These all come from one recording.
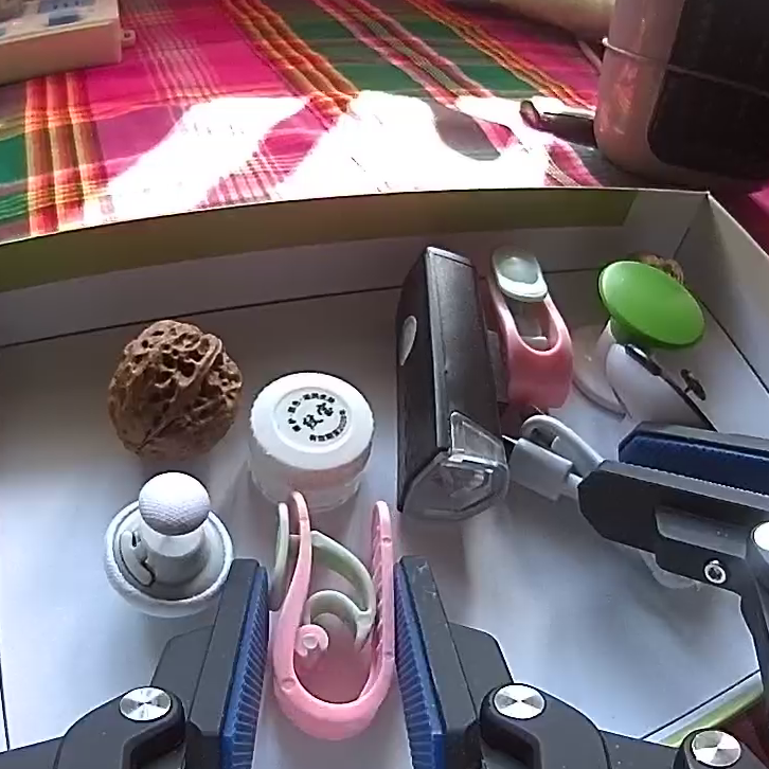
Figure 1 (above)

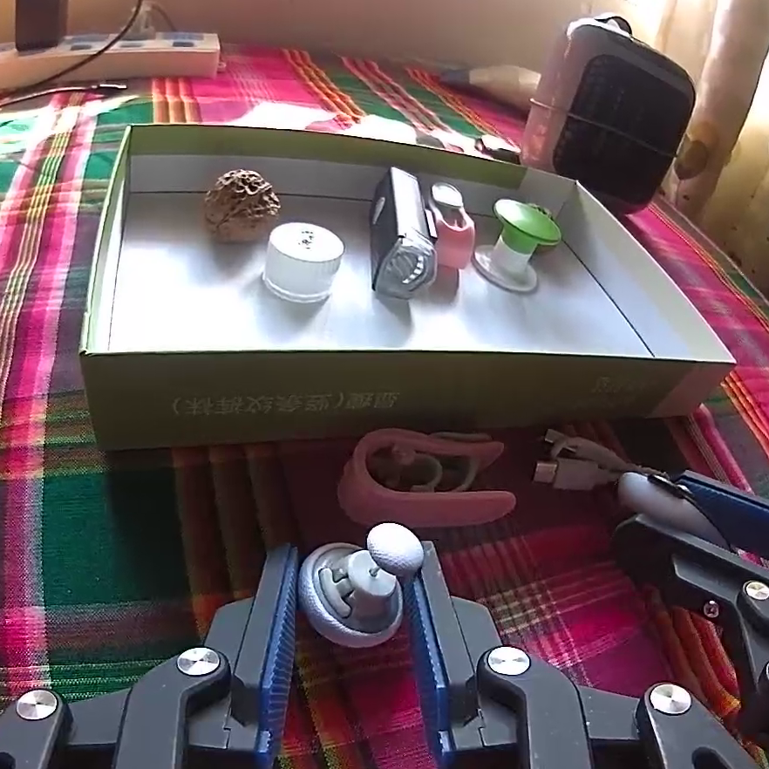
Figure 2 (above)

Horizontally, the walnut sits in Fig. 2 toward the left.
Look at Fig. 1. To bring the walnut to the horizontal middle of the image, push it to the right.
